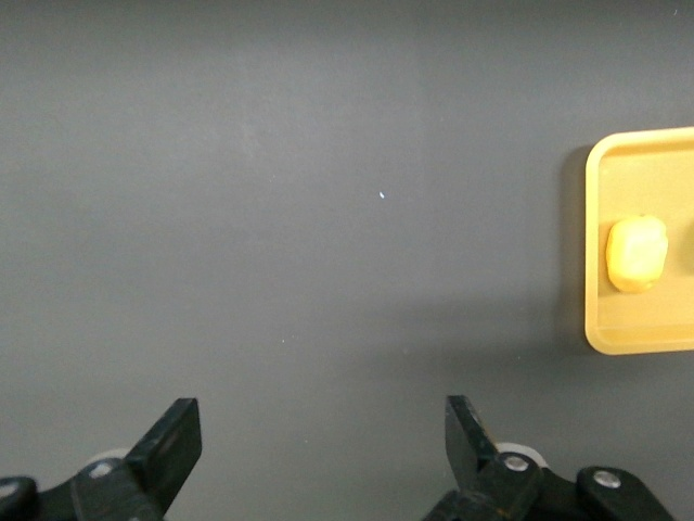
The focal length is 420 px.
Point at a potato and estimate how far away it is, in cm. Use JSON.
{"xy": [634, 252], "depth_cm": 47.7}
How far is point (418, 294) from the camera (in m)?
0.540
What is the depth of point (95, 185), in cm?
52.9
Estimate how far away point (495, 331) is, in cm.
54.4
